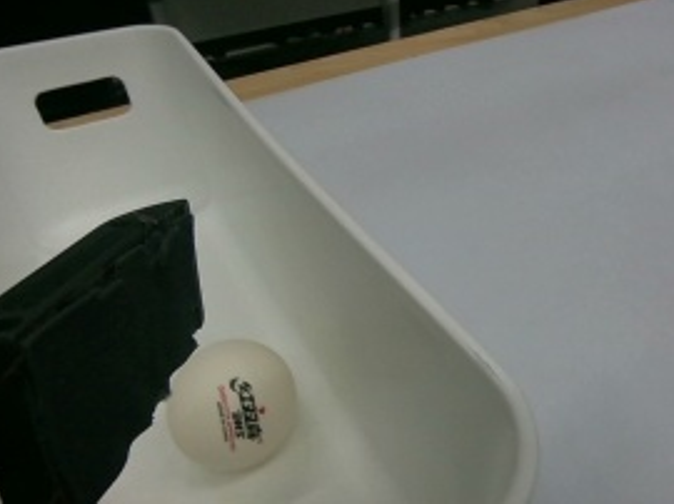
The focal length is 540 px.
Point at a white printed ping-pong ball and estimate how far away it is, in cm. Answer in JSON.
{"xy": [233, 400], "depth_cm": 16.4}
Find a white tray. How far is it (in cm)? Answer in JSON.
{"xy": [443, 407], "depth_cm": 12.0}
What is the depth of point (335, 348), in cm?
18.7
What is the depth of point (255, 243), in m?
0.24
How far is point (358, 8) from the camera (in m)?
1.93
